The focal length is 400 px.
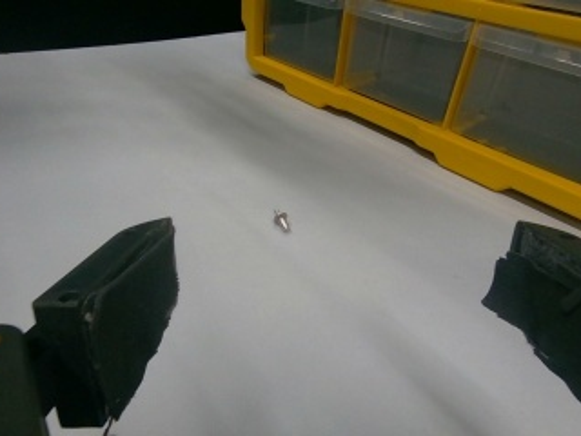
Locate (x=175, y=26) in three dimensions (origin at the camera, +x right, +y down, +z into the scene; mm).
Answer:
(-172, -286, 590)

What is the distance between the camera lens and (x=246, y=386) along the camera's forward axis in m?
0.162

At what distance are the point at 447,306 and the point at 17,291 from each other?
21.6 cm

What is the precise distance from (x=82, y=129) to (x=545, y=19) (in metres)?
0.353

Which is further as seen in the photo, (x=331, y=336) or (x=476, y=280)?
(x=476, y=280)

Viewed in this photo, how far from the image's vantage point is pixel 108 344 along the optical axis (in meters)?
0.066

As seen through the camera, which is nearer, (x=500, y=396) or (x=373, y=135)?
(x=500, y=396)

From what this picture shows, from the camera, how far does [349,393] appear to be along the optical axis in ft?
0.528

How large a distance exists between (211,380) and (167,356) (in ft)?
0.075

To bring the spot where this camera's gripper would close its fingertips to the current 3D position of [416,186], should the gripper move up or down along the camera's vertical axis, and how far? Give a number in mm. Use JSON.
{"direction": "up", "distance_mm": 30}

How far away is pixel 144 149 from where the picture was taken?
1.042 ft

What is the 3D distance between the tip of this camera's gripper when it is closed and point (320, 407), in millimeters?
81

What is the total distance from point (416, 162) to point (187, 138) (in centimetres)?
19.1

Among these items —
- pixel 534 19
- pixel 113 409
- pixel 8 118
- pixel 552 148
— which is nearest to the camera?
pixel 113 409

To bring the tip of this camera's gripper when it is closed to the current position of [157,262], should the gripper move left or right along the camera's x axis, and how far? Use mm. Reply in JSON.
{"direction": "left", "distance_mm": 38}

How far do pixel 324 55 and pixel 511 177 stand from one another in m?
0.210

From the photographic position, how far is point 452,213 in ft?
0.871

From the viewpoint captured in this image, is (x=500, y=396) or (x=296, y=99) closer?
(x=500, y=396)

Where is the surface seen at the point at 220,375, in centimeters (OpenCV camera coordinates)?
(-2.9, 6.6, 16.5)

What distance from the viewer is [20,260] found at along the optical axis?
0.215m

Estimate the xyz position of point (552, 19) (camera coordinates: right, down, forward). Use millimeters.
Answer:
(159, -120, 233)

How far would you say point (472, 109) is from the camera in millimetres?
295

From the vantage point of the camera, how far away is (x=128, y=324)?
7.1 centimetres

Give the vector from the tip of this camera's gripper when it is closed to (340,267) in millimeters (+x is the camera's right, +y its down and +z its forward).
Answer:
(17, 21, 107)

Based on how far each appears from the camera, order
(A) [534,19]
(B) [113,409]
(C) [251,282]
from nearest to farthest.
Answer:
1. (B) [113,409]
2. (C) [251,282]
3. (A) [534,19]

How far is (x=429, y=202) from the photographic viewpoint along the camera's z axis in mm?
275

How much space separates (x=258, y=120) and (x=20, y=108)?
0.223m
